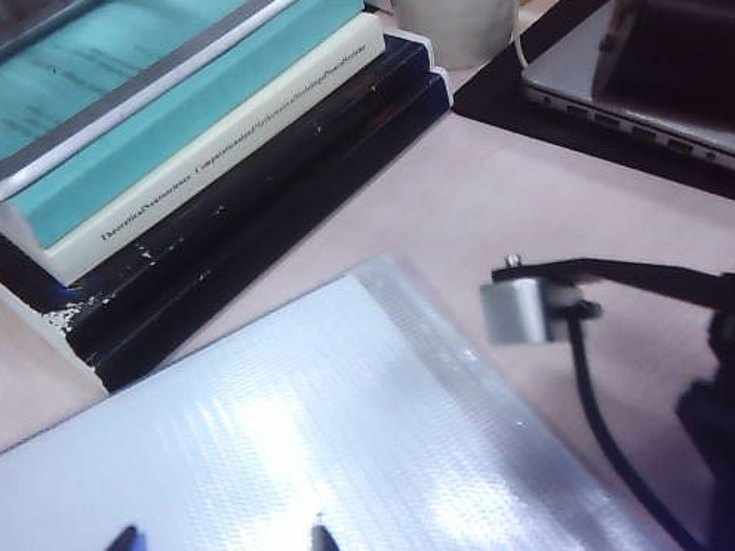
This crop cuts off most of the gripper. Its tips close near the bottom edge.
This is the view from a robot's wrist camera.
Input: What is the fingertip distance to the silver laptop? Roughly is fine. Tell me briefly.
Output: That's about 0.40 meters.
